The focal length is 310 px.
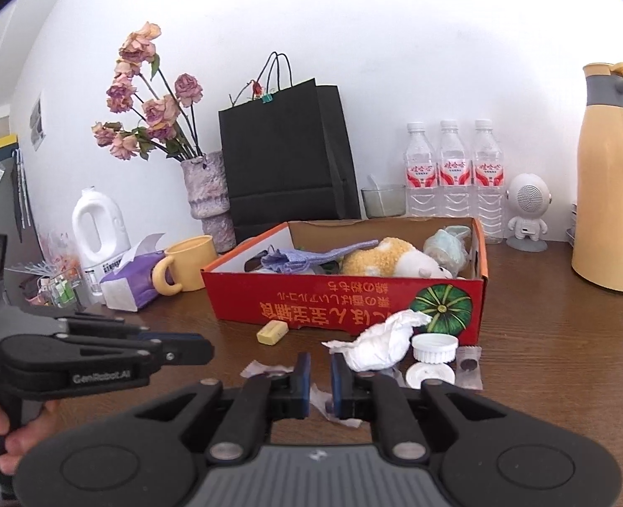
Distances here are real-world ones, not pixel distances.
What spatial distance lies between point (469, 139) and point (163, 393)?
600 millimetres

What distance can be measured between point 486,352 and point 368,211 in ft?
1.265

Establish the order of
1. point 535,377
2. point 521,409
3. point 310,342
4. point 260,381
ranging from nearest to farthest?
1. point 260,381
2. point 521,409
3. point 535,377
4. point 310,342

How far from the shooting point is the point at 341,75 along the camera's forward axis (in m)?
0.569

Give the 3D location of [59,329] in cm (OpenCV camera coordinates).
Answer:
(-15.4, 4.1, 13.8)

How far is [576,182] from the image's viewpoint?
422mm

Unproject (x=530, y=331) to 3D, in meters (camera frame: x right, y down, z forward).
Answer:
(0.225, 0.074, 0.253)

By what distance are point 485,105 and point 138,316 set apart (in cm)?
72.2

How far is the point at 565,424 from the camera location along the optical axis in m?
0.142

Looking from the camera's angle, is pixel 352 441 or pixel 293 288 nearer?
pixel 352 441

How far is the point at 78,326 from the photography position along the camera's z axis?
0.522ft

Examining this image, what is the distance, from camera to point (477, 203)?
494 millimetres

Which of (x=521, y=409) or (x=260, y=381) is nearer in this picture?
(x=260, y=381)

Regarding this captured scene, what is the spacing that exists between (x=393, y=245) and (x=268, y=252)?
215mm

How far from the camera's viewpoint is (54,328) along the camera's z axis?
13.8 cm

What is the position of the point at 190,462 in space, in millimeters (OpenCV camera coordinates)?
(-24, 39, 46)

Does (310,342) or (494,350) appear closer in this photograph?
(494,350)

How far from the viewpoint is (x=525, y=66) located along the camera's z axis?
1.305 feet

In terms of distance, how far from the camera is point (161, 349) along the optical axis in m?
0.171

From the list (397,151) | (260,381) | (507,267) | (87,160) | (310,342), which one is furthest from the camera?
(87,160)

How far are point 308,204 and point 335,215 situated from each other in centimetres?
5.7

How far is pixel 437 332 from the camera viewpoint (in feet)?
0.873
